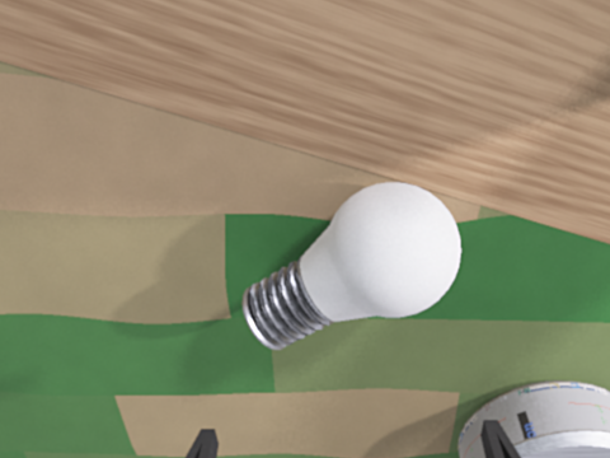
| distance from camera to the bulb located at (361, 266) (m) | 0.162 |
| distance from camera to the spot at (442, 23) (m) | 0.161 |
| distance to the spot at (156, 417) minus distance to the can located at (563, 452) (m) | 0.053 |
| distance from camera to the spot at (107, 457) (m) | 0.290 |
| the can located at (563, 452) ↔ the bulb located at (361, 266) distance (m) | 0.136 |
| the spot at (605, 319) depth value (m) | 0.221 |
| camera depth of the spot at (276, 430) (m) | 0.272 |
